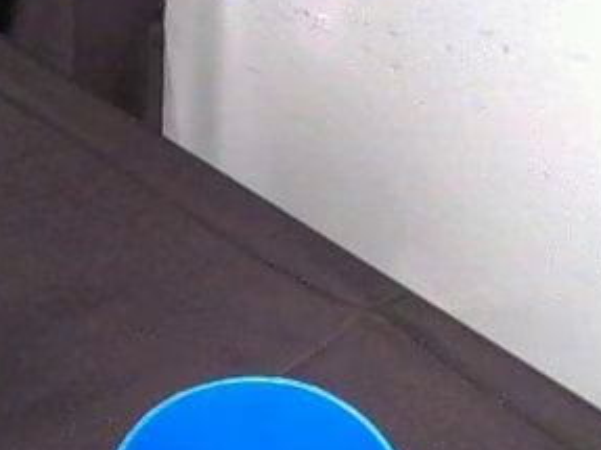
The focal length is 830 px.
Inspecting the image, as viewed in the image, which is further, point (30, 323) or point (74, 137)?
point (74, 137)

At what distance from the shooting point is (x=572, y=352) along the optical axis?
0.74m

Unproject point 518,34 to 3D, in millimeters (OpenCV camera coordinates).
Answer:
(169, -149, 686)

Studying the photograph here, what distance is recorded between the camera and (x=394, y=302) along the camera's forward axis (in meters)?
0.48

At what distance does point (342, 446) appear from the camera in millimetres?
168

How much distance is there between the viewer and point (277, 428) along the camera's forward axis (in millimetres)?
171

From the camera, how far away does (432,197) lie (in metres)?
0.80

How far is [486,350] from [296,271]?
0.12 meters

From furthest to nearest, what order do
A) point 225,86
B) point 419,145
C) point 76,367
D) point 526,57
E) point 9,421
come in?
point 225,86, point 419,145, point 526,57, point 76,367, point 9,421

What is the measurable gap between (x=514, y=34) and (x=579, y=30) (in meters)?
0.05

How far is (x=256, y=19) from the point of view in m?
0.89

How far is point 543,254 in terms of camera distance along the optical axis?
734mm

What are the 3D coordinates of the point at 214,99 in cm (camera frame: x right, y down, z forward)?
(-10.3, -14.7, 98.1)

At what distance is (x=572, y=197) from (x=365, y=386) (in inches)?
13.58

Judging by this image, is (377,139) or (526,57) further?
(377,139)

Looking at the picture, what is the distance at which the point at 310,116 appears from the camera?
876 millimetres

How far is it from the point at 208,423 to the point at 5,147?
0.46 m

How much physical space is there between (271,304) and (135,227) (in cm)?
10.8

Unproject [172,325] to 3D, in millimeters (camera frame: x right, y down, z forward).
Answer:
(-70, 55, 447)

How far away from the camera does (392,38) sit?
0.77 meters

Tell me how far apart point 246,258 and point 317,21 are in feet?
1.30

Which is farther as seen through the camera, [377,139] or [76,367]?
[377,139]

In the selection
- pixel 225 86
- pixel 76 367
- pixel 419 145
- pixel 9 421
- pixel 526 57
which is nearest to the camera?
pixel 9 421
